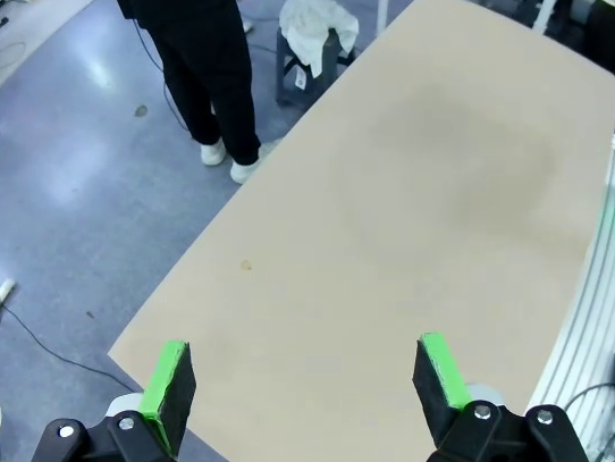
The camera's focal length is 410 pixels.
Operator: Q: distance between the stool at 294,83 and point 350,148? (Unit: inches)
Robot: About 48.6 in
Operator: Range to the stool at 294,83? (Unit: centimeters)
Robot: About 185.4 cm
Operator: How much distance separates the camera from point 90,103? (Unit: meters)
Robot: About 2.156 m
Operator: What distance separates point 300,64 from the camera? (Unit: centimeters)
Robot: About 171.9 cm
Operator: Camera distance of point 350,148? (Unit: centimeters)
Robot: About 75.4 cm
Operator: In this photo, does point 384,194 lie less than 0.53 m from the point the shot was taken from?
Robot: No
